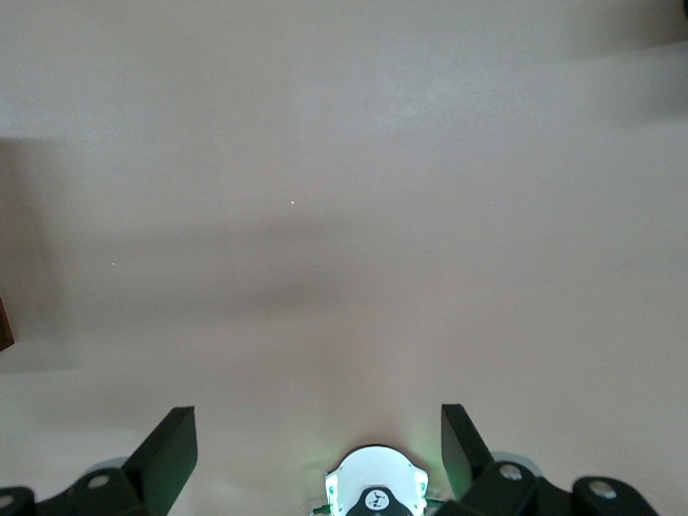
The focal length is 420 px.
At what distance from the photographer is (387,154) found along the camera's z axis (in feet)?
2.03

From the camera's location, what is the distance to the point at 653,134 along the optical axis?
598mm

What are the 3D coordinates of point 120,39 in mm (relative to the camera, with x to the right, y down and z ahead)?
(-322, -314, 587)

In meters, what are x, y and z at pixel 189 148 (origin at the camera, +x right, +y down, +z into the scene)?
(-0.237, -0.167, 0.624)

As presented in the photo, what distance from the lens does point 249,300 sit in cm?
68.5

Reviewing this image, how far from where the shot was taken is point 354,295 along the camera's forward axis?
26.64 inches

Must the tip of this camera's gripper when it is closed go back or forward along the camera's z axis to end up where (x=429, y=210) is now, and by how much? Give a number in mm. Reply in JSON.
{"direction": "forward", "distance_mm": 473}

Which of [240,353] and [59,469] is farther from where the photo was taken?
[59,469]

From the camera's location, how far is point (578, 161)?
611mm

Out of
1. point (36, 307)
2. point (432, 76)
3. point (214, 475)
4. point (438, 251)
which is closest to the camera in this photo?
point (432, 76)

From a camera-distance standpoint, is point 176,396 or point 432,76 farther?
point 176,396

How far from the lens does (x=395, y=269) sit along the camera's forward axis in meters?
0.66

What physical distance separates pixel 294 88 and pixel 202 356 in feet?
1.52

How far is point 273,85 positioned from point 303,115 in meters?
0.06

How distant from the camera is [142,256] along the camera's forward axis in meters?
0.67

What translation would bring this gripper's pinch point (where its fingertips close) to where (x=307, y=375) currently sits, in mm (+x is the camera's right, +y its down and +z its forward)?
(-56, 140, 553)

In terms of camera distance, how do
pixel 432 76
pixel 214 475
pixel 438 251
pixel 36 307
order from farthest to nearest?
pixel 214 475, pixel 36 307, pixel 438 251, pixel 432 76

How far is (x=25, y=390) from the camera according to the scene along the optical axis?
744mm

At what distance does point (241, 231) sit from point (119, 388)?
0.37 m

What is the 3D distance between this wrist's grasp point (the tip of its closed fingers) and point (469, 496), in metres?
0.08

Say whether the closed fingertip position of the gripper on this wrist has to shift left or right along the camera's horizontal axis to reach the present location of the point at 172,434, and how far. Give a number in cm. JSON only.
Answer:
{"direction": "left", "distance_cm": 4.4}

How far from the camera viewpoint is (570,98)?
0.59 metres

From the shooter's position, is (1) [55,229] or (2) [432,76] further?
(1) [55,229]

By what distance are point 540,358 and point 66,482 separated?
0.91m

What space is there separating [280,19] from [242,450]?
0.72m

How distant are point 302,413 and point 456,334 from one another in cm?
30.3

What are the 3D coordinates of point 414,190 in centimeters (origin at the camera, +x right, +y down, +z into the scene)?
(10.2, -10.4, 63.0)
